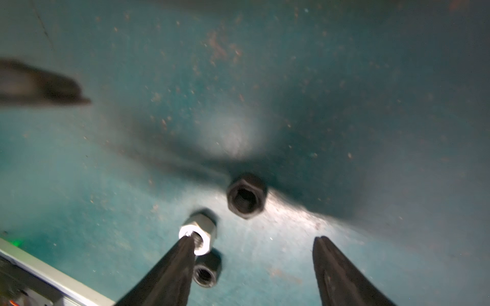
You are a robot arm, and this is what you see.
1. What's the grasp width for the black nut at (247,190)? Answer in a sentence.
My estimate is 27 mm.
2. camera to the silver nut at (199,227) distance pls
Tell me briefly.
Roughly 123 mm.
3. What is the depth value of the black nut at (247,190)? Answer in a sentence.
The camera is 112 mm from the black nut at (247,190).
